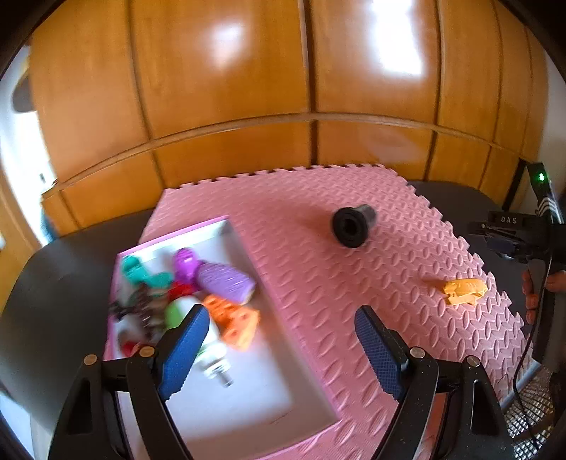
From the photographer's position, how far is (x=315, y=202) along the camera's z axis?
0.387 m

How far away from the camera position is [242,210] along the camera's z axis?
378 mm

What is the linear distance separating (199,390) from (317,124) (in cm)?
52.5

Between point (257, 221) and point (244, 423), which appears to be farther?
point (257, 221)

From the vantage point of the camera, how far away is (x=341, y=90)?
1.255ft

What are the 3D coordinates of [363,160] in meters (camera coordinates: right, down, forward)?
(0.215, -0.227, 0.513)

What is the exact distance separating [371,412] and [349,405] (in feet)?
0.077

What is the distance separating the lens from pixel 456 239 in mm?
301

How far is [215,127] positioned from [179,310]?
0.404m

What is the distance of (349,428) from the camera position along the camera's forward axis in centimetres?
13.3

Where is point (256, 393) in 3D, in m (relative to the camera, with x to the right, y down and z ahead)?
(-0.023, 0.131, 0.164)

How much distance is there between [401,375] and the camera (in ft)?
0.197

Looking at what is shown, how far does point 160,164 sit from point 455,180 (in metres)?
0.930

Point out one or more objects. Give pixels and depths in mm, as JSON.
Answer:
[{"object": "pink foam mat", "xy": [318, 276], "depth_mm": 267}, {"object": "black cylinder", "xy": [352, 226], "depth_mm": 286}, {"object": "orange block", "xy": [235, 324], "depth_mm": 195}, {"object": "pink-rimmed tray", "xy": [259, 389], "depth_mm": 166}]

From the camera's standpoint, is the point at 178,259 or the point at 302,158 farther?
the point at 302,158

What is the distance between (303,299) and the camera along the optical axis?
24.2 cm

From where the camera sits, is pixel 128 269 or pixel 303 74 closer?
pixel 128 269

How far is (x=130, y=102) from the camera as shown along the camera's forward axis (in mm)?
313
